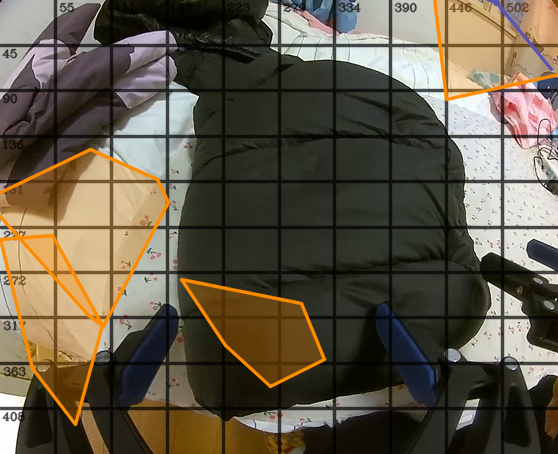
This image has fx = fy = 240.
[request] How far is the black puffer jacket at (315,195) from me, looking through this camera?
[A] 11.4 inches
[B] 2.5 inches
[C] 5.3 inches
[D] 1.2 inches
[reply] [C]
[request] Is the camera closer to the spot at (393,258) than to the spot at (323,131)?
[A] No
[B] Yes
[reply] [B]
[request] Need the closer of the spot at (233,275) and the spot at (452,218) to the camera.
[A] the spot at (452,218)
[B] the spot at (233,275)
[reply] [B]
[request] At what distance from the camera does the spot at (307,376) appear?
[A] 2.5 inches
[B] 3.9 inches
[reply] [B]
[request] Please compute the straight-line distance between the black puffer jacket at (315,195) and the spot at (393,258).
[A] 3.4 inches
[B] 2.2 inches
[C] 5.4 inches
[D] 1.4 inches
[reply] [B]
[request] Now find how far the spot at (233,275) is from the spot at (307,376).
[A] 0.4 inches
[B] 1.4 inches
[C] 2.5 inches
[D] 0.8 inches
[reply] [C]
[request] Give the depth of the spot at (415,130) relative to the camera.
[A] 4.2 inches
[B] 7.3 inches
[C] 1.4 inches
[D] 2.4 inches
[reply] [B]
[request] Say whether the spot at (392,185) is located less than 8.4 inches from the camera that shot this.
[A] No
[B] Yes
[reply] [B]
